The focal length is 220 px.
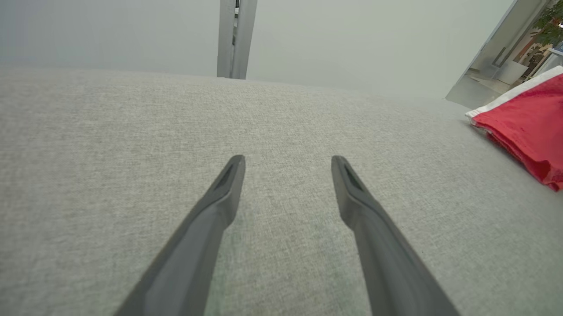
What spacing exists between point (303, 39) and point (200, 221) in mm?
593

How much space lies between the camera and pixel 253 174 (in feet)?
0.46

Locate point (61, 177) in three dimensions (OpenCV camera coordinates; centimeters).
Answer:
(-11.4, 1.4, 10.6)

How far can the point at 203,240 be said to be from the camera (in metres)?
0.07

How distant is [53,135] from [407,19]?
32.46 inches

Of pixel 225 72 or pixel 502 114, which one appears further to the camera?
pixel 225 72

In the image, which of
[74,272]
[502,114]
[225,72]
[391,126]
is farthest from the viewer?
[225,72]

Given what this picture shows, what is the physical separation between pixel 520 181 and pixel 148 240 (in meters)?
0.37

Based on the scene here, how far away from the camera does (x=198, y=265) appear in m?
0.06

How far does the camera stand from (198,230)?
6.8cm

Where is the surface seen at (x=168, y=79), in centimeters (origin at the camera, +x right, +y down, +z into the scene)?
(-12.0, -7.7, 22.5)

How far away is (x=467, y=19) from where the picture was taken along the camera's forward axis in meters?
0.71

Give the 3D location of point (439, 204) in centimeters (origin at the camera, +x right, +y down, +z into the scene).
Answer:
(12.3, 4.2, 16.4)

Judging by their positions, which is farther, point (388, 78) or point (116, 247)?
point (388, 78)

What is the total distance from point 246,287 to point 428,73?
1001mm

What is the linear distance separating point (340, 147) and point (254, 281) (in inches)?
5.20

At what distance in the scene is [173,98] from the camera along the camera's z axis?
0.631 feet

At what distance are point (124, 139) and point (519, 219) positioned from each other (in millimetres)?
324

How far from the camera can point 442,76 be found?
85.4 cm

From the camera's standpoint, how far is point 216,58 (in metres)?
0.52

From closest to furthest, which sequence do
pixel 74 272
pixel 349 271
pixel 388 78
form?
pixel 74 272 < pixel 349 271 < pixel 388 78

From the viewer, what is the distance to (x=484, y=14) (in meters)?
0.72
